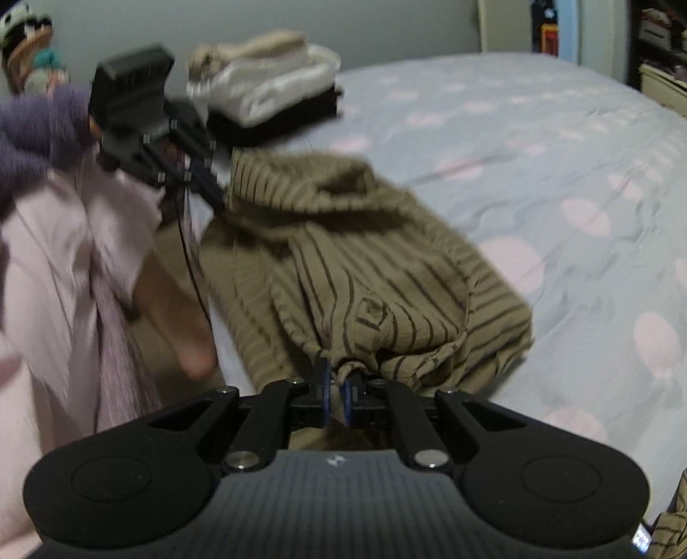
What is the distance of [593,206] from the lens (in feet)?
1.08

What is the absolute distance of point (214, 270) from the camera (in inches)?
11.52

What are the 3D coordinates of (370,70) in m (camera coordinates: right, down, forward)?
(0.108, -0.754, 0.921)

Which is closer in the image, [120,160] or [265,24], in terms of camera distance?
[120,160]

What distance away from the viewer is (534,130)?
48.0 cm

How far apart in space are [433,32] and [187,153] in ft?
7.09

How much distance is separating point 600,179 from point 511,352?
0.41m

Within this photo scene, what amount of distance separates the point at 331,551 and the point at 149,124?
0.37 metres

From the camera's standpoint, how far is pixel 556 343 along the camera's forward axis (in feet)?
0.76

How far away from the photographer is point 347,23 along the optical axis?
4.478ft

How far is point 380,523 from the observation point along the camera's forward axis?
0.134ft

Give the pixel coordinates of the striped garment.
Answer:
[356,257]

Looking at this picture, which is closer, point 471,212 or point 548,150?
point 471,212

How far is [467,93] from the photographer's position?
64.7cm

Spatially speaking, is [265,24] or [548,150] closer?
[548,150]

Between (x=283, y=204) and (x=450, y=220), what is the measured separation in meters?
0.20

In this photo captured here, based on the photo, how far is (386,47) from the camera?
5.118 ft

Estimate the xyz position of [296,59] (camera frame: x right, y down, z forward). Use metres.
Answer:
(-0.078, -0.414, 0.468)
